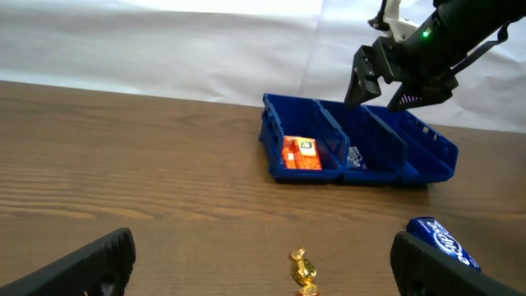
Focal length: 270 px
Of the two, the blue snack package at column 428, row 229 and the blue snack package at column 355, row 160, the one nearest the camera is the blue snack package at column 428, row 229.
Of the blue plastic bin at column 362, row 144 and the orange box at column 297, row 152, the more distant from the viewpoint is the blue plastic bin.
